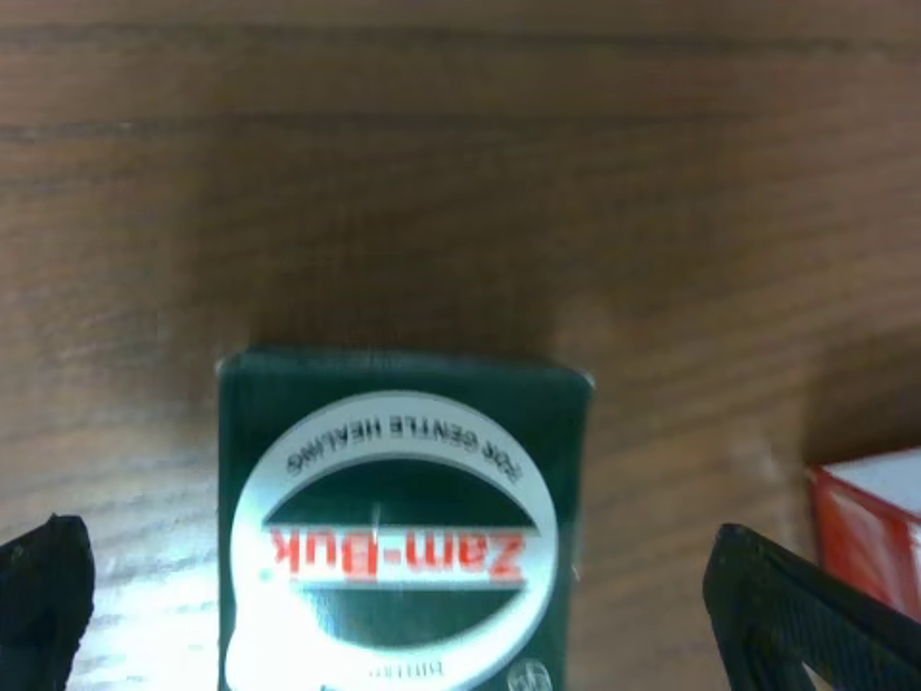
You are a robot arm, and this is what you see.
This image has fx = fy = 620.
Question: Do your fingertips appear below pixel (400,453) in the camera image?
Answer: Yes

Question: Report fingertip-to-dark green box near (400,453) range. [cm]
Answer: Roughly 1.8 centimetres

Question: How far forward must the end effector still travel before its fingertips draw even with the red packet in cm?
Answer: Roughly 1.8 centimetres

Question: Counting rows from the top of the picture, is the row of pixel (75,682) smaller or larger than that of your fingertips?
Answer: Larger

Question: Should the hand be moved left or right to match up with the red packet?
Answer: Right

